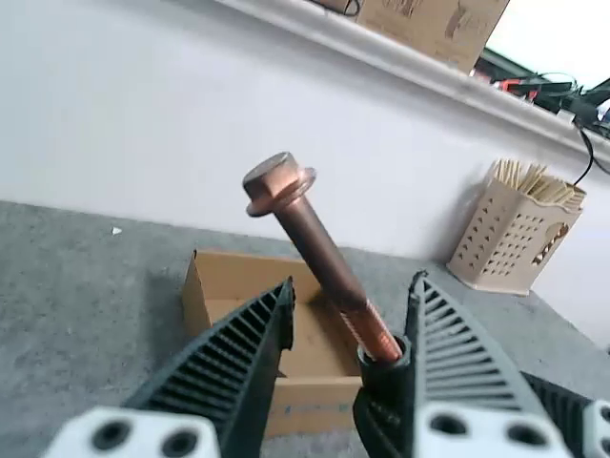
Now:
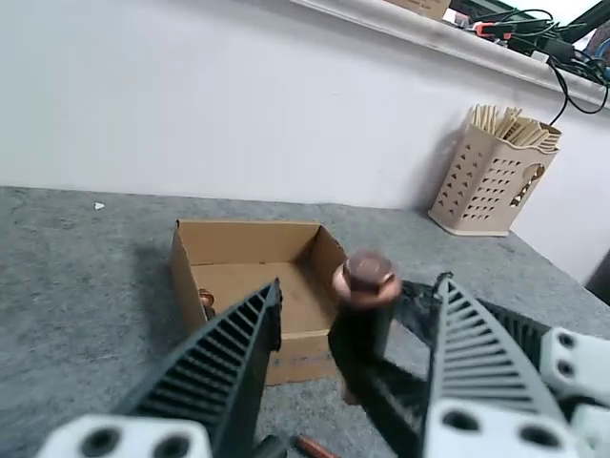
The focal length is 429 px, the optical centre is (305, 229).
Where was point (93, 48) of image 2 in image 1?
[129, 76]
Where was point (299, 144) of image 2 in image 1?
[321, 185]
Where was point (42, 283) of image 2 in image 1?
[49, 304]
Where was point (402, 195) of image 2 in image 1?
[422, 245]
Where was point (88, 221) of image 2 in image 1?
[103, 245]
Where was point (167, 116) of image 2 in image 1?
[193, 148]
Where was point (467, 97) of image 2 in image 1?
[490, 151]
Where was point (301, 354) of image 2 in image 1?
[314, 402]
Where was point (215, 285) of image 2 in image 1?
hidden
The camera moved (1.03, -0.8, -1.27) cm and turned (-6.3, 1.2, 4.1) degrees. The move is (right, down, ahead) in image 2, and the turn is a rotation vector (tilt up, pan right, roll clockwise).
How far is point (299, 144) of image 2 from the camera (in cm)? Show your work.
Match in image 1: (321, 185)
Lens distortion: small
With the camera's turn undone = (321, 185) rotated by (6.3, -1.2, -4.1) degrees = (307, 136)
Parallax in x = 307 − 299 = 8 px, too small to triangulate
Depth ≈ 55.8 cm
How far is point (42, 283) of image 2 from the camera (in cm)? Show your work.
Match in image 1: (49, 304)
Lens distortion: small
With the camera's turn undone = (49, 304) rotated by (6.3, -1.2, -4.1) degrees = (45, 275)
Parallax in y = 275 − 283 = -8 px, too small to triangulate
Depth ≈ 33.7 cm
